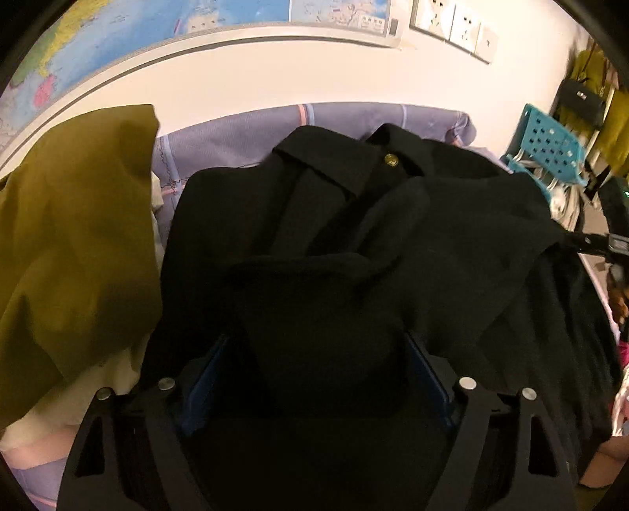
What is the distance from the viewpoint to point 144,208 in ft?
0.274

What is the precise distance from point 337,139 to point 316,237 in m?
0.116

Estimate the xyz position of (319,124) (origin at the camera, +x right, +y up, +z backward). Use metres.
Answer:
(0.005, 0.185, -0.269)

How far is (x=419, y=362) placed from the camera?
3.71 inches

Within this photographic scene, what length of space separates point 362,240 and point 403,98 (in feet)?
1.024

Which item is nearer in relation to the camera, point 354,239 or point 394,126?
point 354,239

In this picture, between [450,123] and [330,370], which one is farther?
[450,123]

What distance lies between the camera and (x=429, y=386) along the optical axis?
8.2cm

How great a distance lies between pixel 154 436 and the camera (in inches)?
1.72

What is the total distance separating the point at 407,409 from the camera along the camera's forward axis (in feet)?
0.309

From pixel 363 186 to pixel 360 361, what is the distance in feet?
0.454

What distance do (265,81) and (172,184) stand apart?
0.159m

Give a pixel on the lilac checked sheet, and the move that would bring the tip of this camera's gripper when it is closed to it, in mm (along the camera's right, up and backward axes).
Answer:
[235,137], offset (-90, 185, -105)

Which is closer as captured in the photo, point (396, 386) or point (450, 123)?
point (396, 386)

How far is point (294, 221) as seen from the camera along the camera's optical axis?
16.5cm

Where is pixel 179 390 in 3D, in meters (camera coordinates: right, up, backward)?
(-0.048, -0.043, -0.068)

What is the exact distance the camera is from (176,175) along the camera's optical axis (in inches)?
8.66

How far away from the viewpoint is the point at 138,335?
0.084m
